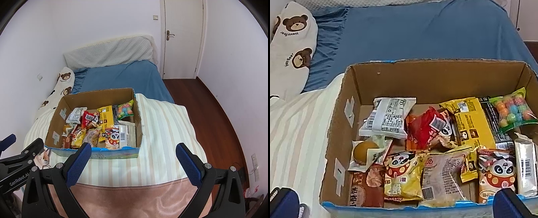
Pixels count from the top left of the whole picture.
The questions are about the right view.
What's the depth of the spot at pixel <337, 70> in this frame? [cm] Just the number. 116.6
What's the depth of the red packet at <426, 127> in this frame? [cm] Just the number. 36.3
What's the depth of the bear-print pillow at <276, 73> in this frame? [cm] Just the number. 109.4
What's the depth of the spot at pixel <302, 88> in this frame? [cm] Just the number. 110.1
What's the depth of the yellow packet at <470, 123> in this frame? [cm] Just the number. 39.3
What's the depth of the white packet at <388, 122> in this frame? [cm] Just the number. 39.5
